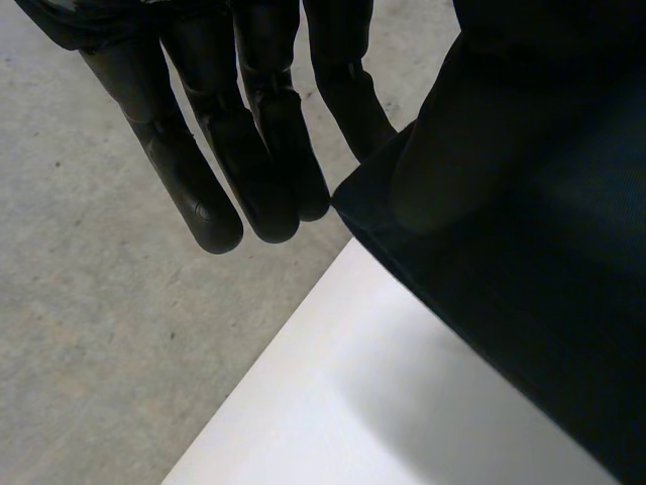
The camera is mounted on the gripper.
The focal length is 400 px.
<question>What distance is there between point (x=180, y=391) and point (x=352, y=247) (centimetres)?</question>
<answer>Best guess: 27cm.</answer>
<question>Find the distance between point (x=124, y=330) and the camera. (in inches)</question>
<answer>Looks like 18in.</answer>
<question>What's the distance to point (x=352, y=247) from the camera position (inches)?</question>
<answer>20in from the camera.</answer>
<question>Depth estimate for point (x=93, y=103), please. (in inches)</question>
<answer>It's 18in away.</answer>
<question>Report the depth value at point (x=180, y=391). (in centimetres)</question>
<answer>I'd estimate 47cm.</answer>
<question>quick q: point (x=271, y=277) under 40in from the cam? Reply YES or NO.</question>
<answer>YES</answer>
